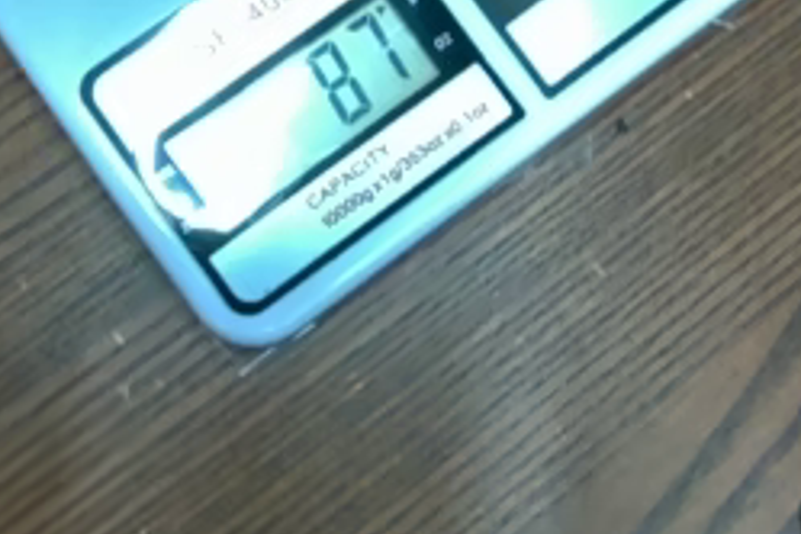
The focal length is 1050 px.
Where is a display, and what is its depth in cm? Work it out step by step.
Location: (323, 94)
Edge pixels: (182, 195), (412, 30)
Size in pixels = sqrt((412 - 182)**2 + (195 - 30)**2) = 283 px
Real size ~ 5.5 cm
Depth = focal length * real size / size in pixels = 1050 * 5.5 / 283 = 20.4 cm
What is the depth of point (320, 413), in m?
0.207
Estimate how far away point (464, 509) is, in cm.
20.3
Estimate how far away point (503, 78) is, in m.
0.206
